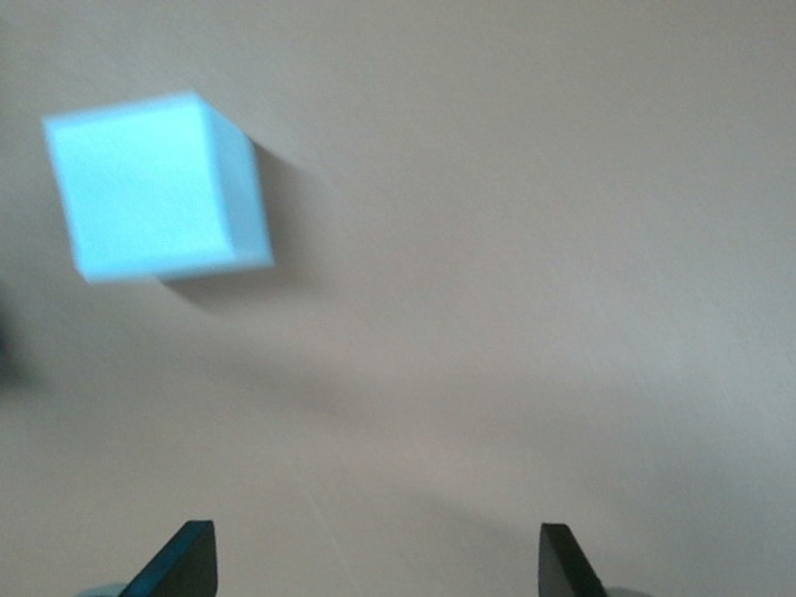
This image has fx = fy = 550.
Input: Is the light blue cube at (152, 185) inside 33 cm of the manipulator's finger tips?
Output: yes
